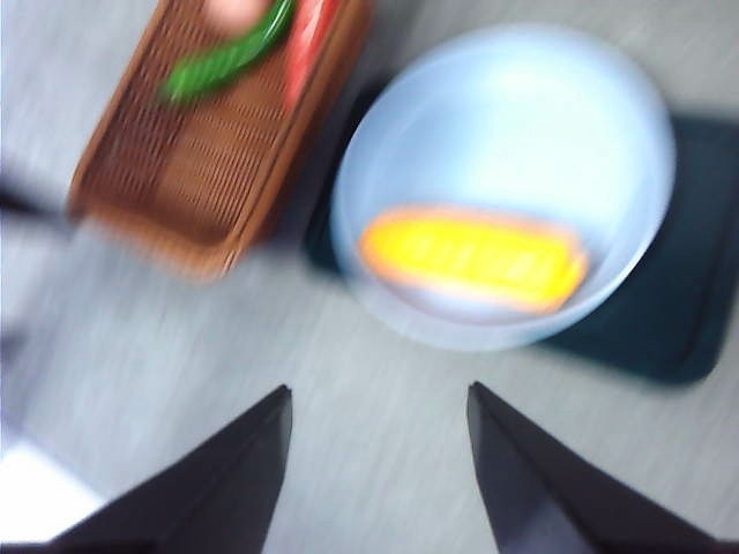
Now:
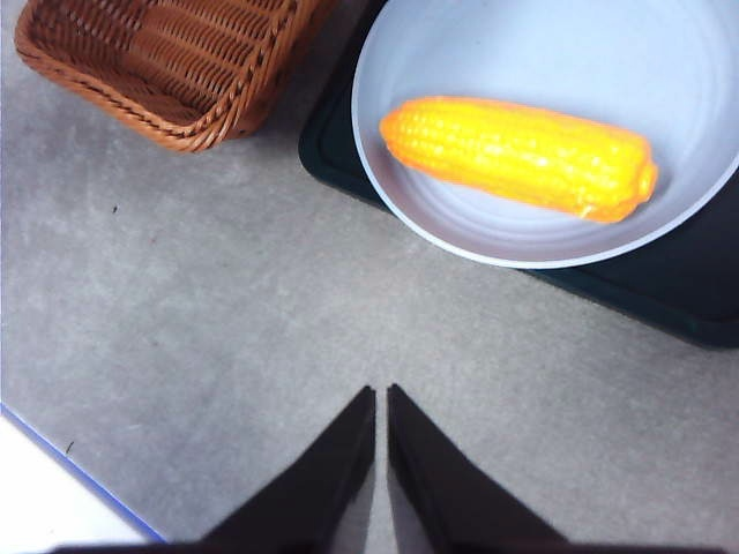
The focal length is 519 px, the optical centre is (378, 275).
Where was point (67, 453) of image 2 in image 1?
hidden
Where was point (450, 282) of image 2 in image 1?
[435, 356]
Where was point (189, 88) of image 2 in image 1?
[211, 211]
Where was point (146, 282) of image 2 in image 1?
[190, 381]
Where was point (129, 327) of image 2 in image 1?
[180, 422]
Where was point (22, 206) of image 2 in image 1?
[86, 327]
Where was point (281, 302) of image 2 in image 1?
[299, 388]
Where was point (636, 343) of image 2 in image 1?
[595, 395]
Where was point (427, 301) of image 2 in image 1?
[418, 375]
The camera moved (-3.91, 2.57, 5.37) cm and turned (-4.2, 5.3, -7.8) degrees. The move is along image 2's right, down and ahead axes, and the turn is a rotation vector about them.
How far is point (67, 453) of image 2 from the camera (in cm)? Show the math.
In image 1: hidden, so can't triangulate
Depth ≈ 32.9 cm
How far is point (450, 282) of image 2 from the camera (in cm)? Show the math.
In image 1: (435, 356)
Lens distortion: small
With the camera's turn undone = (435, 356) rotated by (4.2, -5.3, 7.8) degrees = (378, 321)
Parallax in x = 378 - 450 = -72 px
Pixels from centre = 378 - 378 = 0 px
Depth = (focal length × move right - pixels from centre × move ahead) / parallax = (519 × (-3.91) - 0 × 5.37) / (-72) = (-2029.29 - 0) / (-72) = -2029.29 / (-72) = 28.2 cm
